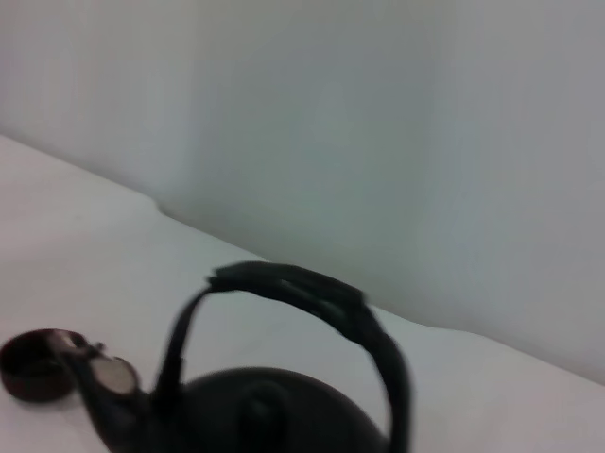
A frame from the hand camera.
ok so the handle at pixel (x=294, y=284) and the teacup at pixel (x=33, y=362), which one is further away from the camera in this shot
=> The teacup
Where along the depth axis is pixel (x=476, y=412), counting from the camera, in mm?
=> About 366 mm
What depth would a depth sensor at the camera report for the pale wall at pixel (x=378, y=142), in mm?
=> About 478 mm
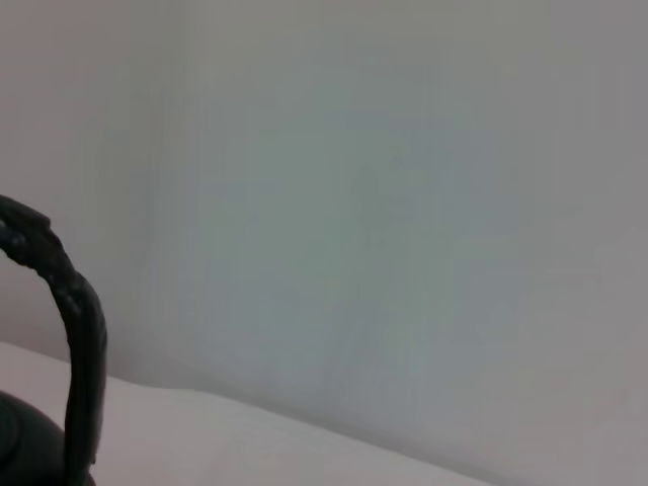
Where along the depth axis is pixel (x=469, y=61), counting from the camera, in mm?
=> About 393 mm
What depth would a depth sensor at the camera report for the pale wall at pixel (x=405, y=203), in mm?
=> About 411 mm
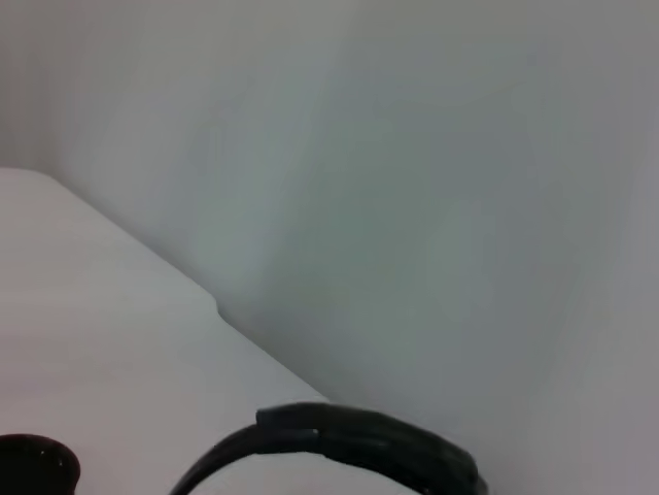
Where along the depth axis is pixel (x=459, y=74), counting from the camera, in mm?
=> About 441 mm
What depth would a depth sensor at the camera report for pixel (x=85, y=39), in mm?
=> About 774 mm
